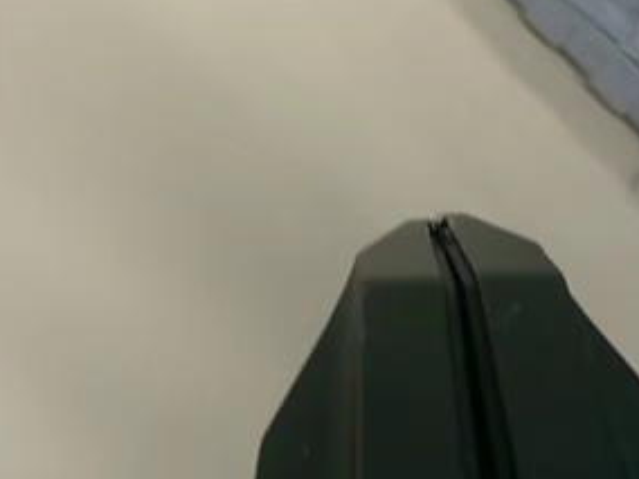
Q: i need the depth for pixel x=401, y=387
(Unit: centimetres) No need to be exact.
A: Approximately 6 centimetres.
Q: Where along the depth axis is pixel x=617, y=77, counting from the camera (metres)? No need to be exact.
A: Approximately 0.21 metres.
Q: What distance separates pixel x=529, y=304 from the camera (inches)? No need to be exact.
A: Approximately 3 inches.
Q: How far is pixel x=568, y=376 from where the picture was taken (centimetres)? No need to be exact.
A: Approximately 6 centimetres.
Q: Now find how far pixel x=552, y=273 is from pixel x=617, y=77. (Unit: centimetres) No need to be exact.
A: Approximately 15 centimetres.
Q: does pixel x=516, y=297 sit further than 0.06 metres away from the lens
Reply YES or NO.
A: YES.
